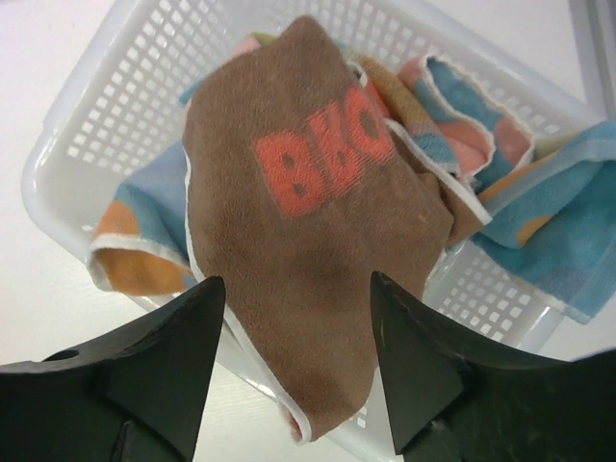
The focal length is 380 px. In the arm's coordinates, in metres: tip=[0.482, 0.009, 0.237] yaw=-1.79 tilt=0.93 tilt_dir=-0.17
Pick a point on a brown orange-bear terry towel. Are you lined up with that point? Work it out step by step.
Brown orange-bear terry towel: at (306, 201)
Spot straight below the gripper: (306, 276)
Error right in the picture: about 0.002 m
Error up in the picture: about 0.036 m
Picture right, in the arm's axes = (cos(yaw), sin(yaw)) = (cos(-1.79), sin(-1.79)) = (-0.217, -0.976)
Picture up, in the arm's axes = (-sin(yaw), cos(yaw)) = (0.976, -0.217)
Move = error right * picture right + error up * picture up = 0.002 * (-0.217, -0.976) + 0.036 * (0.976, -0.217) = (0.035, -0.010) m
Goal = tip + move = (0.482, 0.009) + (0.035, -0.010) = (0.517, -0.001) m
Length of the move = sqrt(0.035^2 + (-0.010)^2) = 0.036 m
Lined up (within 0.02 m)? 0.036 >= 0.02, so no
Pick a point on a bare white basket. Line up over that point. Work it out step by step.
Bare white basket: at (114, 115)
Spot straight below the gripper: (306, 276)
Error right in the picture: about -0.146 m
Error up in the picture: about 0.114 m
Picture right, in the arm's axes = (cos(yaw), sin(yaw)) = (cos(-1.79), sin(-1.79)) = (-0.217, -0.976)
Picture up, in the arm's axes = (-sin(yaw), cos(yaw)) = (0.976, -0.217)
Move = error right * picture right + error up * picture up = -0.146 * (-0.217, -0.976) + 0.114 * (0.976, -0.217) = (0.143, 0.118) m
Goal = tip + move = (0.482, 0.009) + (0.143, 0.118) = (0.625, 0.127) m
Length of the move = sqrt(0.143^2 + 0.118^2) = 0.185 m
Already lined up (within 0.02 m)? 0.185 >= 0.02, so no
